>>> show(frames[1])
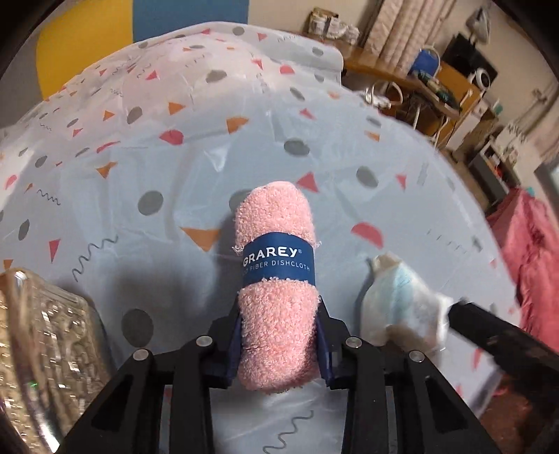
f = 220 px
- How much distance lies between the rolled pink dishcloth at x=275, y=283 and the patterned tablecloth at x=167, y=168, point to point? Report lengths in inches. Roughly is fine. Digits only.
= 7
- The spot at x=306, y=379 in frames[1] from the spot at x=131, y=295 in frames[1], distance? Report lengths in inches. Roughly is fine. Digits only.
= 6
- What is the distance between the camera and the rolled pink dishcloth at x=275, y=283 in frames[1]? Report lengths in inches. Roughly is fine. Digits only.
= 4
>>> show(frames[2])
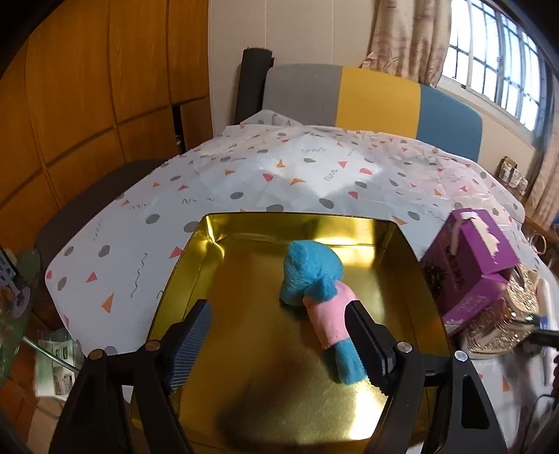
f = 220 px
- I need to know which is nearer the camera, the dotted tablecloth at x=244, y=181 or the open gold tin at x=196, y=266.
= open gold tin
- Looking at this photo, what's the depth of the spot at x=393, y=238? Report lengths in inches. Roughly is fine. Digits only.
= 11
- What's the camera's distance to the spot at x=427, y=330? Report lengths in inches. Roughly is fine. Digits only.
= 7
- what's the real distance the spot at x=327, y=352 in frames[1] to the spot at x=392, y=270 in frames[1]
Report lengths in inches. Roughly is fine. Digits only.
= 5
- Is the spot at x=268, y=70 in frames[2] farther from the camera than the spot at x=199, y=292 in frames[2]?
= Yep.
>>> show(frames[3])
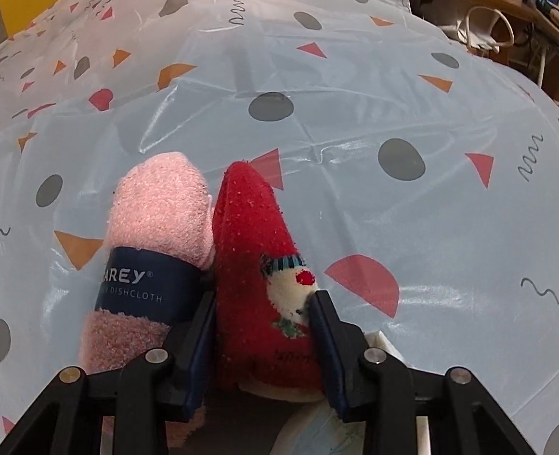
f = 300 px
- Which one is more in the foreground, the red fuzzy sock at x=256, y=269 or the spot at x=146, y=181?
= red fuzzy sock at x=256, y=269
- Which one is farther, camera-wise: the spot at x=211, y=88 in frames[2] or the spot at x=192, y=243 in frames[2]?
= spot at x=211, y=88 in frames[2]
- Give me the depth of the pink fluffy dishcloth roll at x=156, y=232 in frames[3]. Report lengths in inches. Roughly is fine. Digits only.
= 4
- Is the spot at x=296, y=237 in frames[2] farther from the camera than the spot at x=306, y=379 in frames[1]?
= Yep.
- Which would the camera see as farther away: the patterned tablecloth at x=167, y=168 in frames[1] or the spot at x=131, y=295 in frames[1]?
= patterned tablecloth at x=167, y=168 in frames[1]
